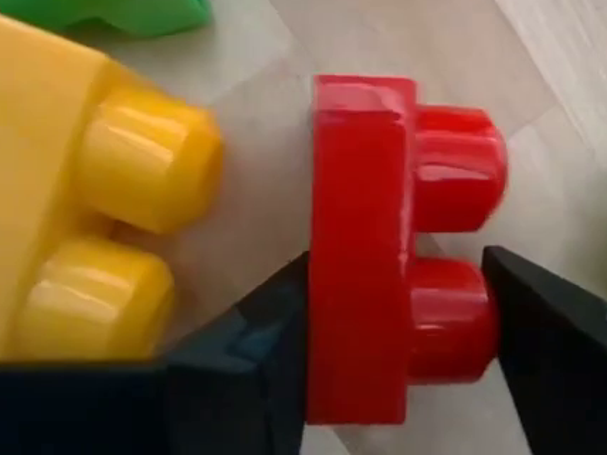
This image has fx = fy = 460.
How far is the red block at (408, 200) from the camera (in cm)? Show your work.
True span ≈ 6.5 cm
Edge pixels: (401, 422), (412, 81)
Span in the image = √((412 - 401)² + (422 - 81)²) = 341 px
Distance from the camera = focal length · true span / span in the image = 460 · 6.5 / 341 = 8.8 cm
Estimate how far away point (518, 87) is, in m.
0.117
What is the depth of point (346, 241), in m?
0.084
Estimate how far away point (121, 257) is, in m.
0.089
